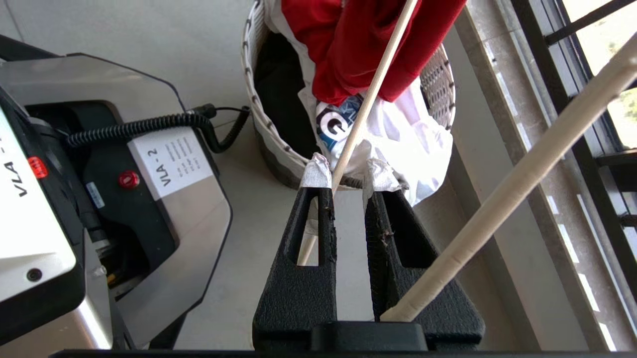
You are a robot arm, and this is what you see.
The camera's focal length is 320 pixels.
How far is the spot at (140, 199) away from the spot at (210, 276) (millimeters)? A rough figure will do. Leave out the unit.
Answer: 166
Estimate how far the spot at (592, 52) lies from the spot at (475, 66) in the physical scene. I need it in millimeters. A rough figure will do. Leave out the unit.
Answer: 217
Tell me which of the spot at (530, 129) and the spot at (140, 199) sits nearer to the lens.
Answer: spot at (140, 199)
